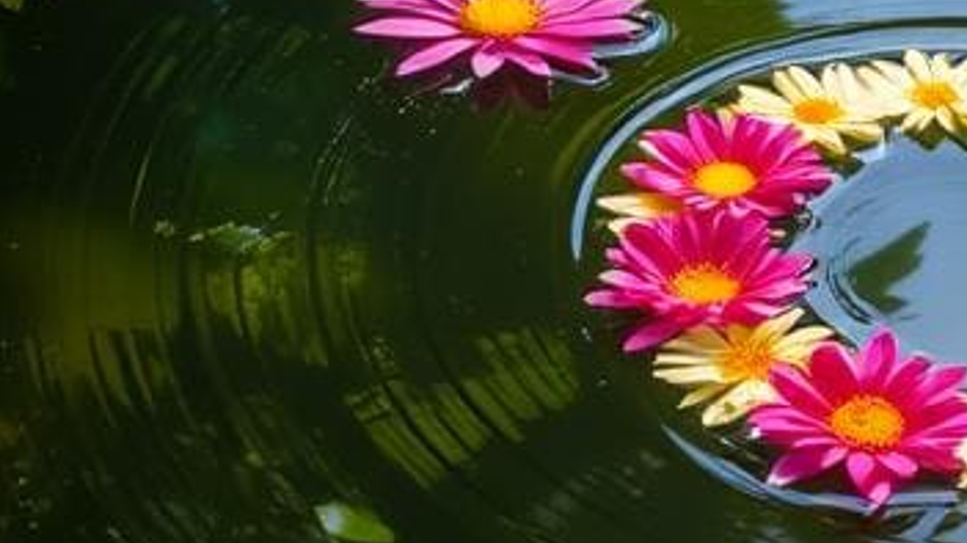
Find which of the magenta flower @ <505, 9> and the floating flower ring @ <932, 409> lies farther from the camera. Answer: The magenta flower
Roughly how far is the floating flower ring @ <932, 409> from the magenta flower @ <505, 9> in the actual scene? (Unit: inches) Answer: 7.8 in
